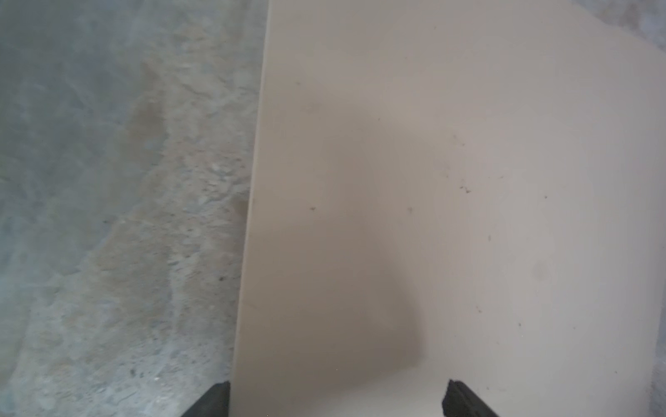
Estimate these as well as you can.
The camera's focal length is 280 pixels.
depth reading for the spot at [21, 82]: 10.1 cm
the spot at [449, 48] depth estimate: 11.7 cm
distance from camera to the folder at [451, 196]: 11.4 cm
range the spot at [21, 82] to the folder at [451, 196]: 15.8 cm
